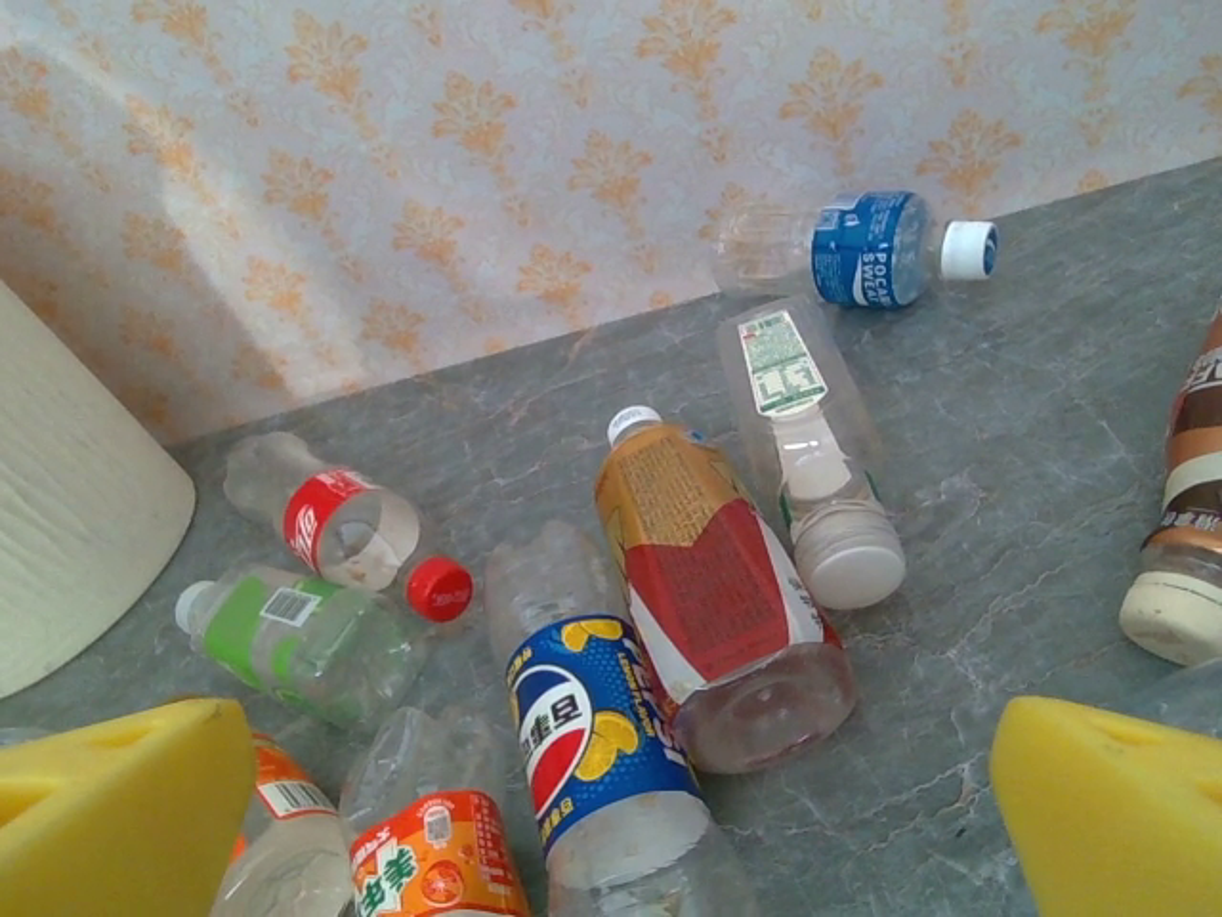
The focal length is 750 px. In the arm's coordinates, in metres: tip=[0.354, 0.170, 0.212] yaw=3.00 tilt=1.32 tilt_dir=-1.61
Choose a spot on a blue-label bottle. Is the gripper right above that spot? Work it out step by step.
Blue-label bottle: pixel (583, 734)
Where the gripper would land: below the picture
Error right in the picture ≈ -0.069 m
Error up in the picture ≈ 0.078 m
Picture right, in the arm's axes = (cos(yaw), sin(yaw)) = (cos(3.00), sin(3.00)) = (-0.990, 0.141)
Picture up, in the arm's axes = (-sin(yaw), cos(yaw)) = (-0.141, -0.990)
Move = error right × picture right + error up × picture up = -0.069 × (-0.990, 0.141) + 0.078 × (-0.141, -0.990) = (0.057, -0.087) m
Goal = tip + move = (0.354, 0.170) + (0.057, -0.087) = (0.411, 0.083) m
Length of the move = √(0.057² + (-0.087)²) = 0.104 m
Lined up (within 0.02 m)? 0.104 ≥ 0.02, so no
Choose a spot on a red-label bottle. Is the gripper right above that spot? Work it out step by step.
Red-label bottle: pixel (335, 520)
Where the gripper would land: below the picture
Error right in the picture ≈ -0.216 m
Error up in the picture ≈ 0.226 m
Picture right, in the arm's axes = (cos(yaw), sin(yaw)) = (cos(3.00), sin(3.00)) = (-0.990, 0.141)
Picture up, in the arm's axes = (-sin(yaw), cos(yaw)) = (-0.141, -0.990)
Move = error right × picture right + error up × picture up = -0.216 × (-0.990, 0.141) + 0.226 × (-0.141, -0.990) = (0.182, -0.254) m
Goal = tip + move = (0.354, 0.170) + (0.182, -0.254) = (0.536, -0.084) m
Length of the move = √(0.182² + (-0.254)²) = 0.312 m
Lined up (within 0.02 m)? 0.312 ≥ 0.02, so no
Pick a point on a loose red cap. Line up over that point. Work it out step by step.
Loose red cap: pixel (440, 587)
Where the gripper would land: below the picture
Error right in the picture ≈ -0.155 m
Error up in the picture ≈ 0.179 m
Picture right, in the arm's axes = (cos(yaw), sin(yaw)) = (cos(3.00), sin(3.00)) = (-0.990, 0.141)
Picture up, in the arm's axes = (-sin(yaw), cos(yaw)) = (-0.141, -0.990)
Move = error right × picture right + error up × picture up = -0.155 × (-0.990, 0.141) + 0.179 × (-0.141, -0.990) = (0.128, -0.199) m
Goal = tip + move = (0.354, 0.170) + (0.128, -0.199) = (0.482, -0.029) m
Length of the move = √(0.128² + (-0.199)²) = 0.237 m
Lined up already (within 0.02 m)? 0.237 ≥ 0.02, so no
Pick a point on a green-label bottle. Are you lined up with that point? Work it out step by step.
Green-label bottle: pixel (296, 640)
Where the gripper would land: below the picture
Error right in the picture ≈ -0.216 m
Error up in the picture ≈ 0.152 m
Picture right, in the arm's axes = (cos(yaw), sin(yaw)) = (cos(3.00), sin(3.00)) = (-0.990, 0.141)
Picture up, in the arm's axes = (-sin(yaw), cos(yaw)) = (-0.141, -0.990)
Move = error right × picture right + error up × picture up = -0.216 × (-0.990, 0.141) + 0.152 × (-0.141, -0.990) = (0.192, -0.181) m
Goal = tip + move = (0.354, 0.170) + (0.192, -0.181) = (0.546, -0.011) m
Length of the move = √(0.192² + (-0.181)²) = 0.264 m
Lined up (within 0.02 m)? 0.264 ≥ 0.02, so no
